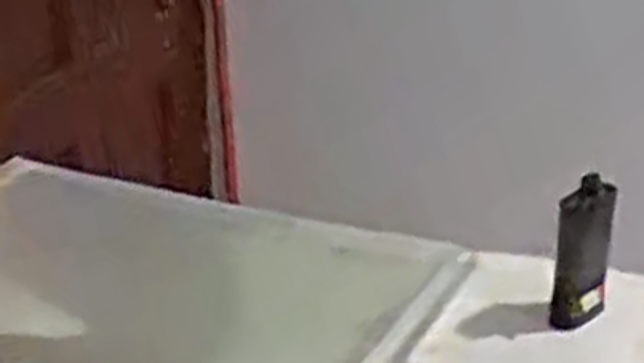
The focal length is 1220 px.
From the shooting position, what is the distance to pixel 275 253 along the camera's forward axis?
0.89 metres

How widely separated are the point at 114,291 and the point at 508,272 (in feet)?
0.97

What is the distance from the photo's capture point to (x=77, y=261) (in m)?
0.89

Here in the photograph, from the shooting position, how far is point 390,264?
2.535 feet

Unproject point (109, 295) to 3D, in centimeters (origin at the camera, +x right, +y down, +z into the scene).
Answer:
(-15.8, 8.4, 90.1)

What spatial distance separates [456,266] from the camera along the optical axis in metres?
0.79

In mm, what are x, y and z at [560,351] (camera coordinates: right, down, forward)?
(141, 101, 735)

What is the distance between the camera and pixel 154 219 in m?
0.89

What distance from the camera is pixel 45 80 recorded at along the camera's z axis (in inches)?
55.76

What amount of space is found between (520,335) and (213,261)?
0.803 ft

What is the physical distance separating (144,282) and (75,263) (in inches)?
2.06

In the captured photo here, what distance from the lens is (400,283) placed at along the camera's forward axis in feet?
2.49

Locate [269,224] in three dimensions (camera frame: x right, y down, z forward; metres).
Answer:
(-0.039, 0.032, 0.897)

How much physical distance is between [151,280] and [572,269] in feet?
1.02

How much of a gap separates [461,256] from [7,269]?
0.34m

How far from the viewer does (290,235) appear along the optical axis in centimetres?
88.4

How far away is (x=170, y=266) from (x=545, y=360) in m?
0.29

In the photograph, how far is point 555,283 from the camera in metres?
0.77
